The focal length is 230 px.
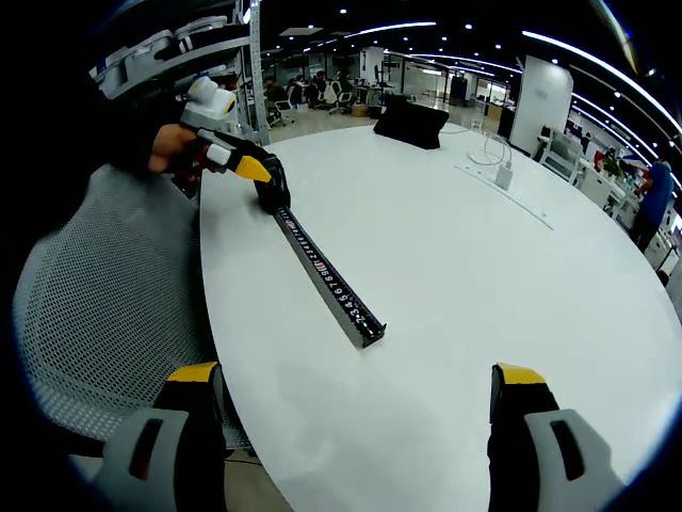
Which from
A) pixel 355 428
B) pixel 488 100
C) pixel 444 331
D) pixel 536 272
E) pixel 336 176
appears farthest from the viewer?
pixel 488 100

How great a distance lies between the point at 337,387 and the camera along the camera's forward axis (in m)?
0.172

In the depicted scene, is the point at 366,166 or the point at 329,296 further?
the point at 366,166

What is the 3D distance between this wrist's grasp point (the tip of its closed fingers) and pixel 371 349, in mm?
76

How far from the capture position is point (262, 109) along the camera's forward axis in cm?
90.0

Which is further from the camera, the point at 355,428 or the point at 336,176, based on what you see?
the point at 336,176

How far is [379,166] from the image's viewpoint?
0.470 m

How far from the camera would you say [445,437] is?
0.134 meters

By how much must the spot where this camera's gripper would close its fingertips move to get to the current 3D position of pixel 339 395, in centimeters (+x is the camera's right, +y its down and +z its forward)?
(-1.2, 5.0, 4.2)

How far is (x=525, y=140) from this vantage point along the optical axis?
130.67 inches

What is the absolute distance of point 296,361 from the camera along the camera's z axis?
0.620ft

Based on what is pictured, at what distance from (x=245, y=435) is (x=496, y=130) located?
6513mm

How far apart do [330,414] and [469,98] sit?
6881 mm

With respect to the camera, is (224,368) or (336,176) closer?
(224,368)

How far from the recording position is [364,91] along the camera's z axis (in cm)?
383.3

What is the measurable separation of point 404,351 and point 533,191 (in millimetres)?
581

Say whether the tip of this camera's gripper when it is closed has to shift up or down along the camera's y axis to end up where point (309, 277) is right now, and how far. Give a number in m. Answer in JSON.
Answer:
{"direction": "up", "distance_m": 0.044}

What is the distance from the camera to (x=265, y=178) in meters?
0.288

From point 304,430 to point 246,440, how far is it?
5.5 cm

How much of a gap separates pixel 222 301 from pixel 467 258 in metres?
0.313

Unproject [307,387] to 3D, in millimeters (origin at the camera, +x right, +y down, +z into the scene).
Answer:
(-36, 108, 172)

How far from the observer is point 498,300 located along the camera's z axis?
0.227 m

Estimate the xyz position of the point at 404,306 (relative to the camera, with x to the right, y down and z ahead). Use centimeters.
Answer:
(5.7, 4.6, 22.8)

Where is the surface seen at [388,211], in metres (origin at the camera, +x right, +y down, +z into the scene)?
(0.061, -0.080, 0.346)

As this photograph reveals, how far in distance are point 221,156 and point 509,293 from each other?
414 mm

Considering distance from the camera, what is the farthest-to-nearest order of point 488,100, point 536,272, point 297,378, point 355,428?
point 488,100
point 536,272
point 297,378
point 355,428

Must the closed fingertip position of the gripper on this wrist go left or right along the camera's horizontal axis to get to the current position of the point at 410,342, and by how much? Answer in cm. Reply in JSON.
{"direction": "right", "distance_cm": 5.4}
